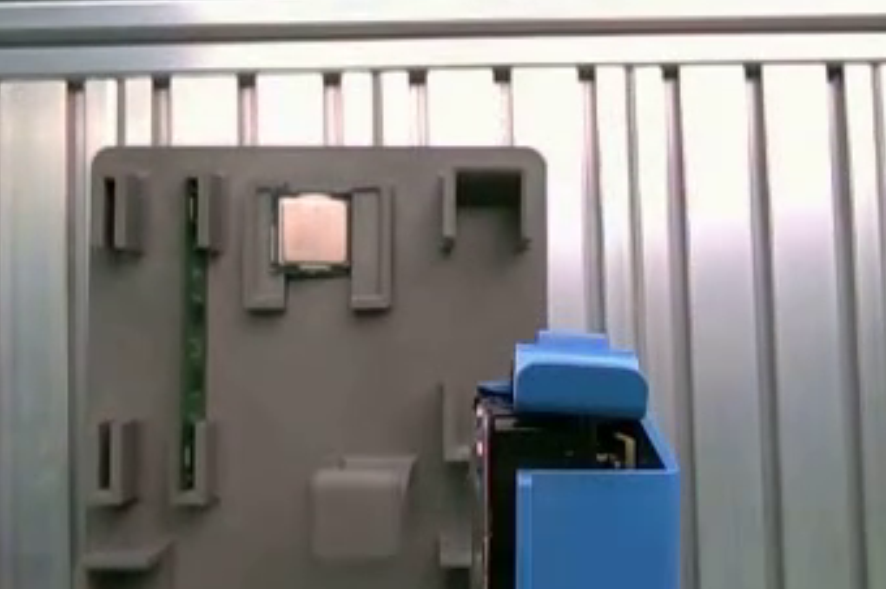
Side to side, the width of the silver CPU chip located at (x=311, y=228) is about 3 cm.
